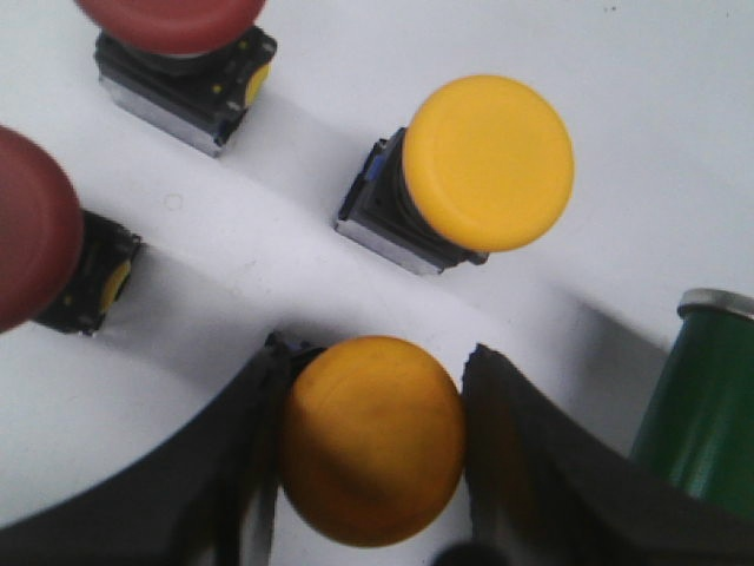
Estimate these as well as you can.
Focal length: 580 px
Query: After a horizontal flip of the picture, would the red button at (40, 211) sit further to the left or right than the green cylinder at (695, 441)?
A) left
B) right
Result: B)
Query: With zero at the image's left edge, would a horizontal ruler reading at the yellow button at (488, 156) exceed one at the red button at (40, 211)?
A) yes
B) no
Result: A)
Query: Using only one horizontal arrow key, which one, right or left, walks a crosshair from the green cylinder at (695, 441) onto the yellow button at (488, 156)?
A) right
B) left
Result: B)
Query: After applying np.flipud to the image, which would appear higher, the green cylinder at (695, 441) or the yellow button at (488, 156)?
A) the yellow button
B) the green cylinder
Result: B)
